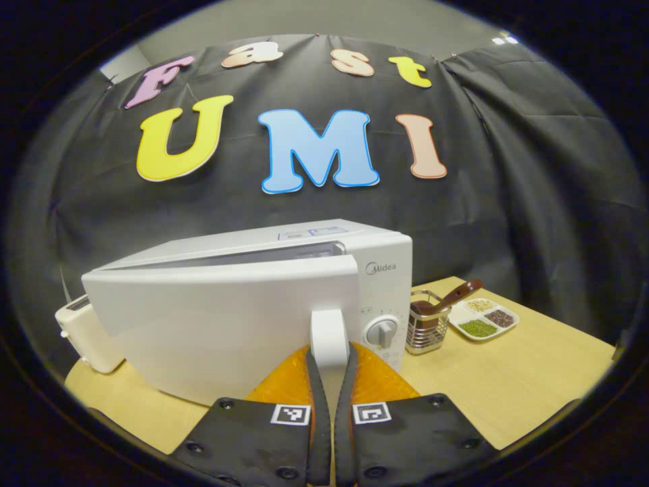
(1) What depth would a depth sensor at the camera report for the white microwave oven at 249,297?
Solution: around 13.8 cm
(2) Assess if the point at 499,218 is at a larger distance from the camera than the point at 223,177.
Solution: yes
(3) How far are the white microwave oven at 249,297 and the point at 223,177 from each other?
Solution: around 52.2 cm
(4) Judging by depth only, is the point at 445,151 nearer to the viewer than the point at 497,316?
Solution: no
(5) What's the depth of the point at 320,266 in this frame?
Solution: around 14.6 cm
